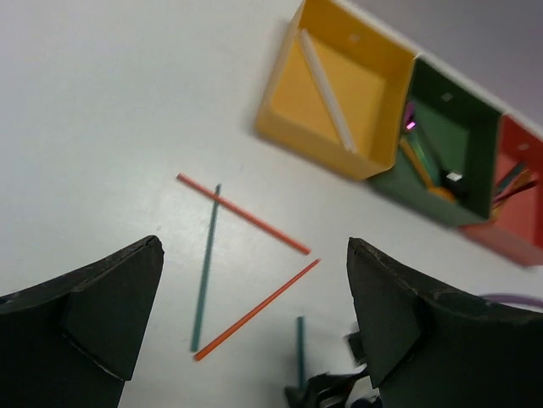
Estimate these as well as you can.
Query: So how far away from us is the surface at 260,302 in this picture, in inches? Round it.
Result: 16 in from the camera.
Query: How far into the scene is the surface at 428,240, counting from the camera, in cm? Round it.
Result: Roughly 51 cm from the viewpoint.
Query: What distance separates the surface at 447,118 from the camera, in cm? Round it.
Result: The depth is 57 cm.
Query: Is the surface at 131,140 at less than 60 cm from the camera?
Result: yep
